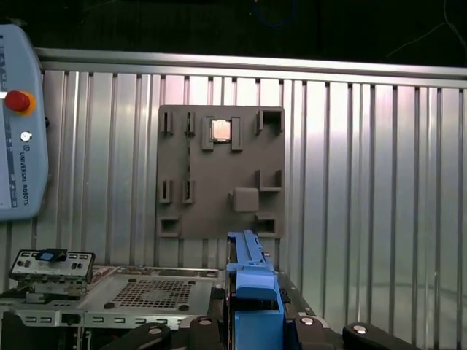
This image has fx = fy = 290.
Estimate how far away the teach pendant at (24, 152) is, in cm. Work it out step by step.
Physical size ≈ 28.2 cm
Endpoints: (24, 32), (24, 219)
Size in the image = 219 - 32 = 187 px
Distance = focal length · physical size / size in the image = 290 · 28.2 / 187 = 43.7 cm
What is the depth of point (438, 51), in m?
1.36
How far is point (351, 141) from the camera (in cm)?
48.8
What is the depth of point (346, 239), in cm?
48.3
